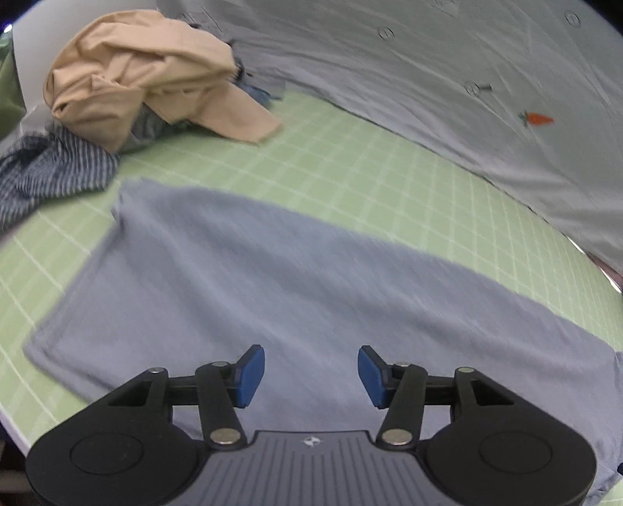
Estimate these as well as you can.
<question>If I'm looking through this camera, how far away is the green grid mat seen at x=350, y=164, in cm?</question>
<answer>37.5 cm</answer>
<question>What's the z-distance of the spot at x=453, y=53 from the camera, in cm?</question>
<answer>34.4 cm</answer>
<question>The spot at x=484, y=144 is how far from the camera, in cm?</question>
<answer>43.9 cm</answer>
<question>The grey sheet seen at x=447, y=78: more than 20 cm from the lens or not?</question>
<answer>yes</answer>
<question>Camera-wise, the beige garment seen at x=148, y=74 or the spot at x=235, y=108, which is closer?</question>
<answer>the beige garment seen at x=148, y=74</answer>
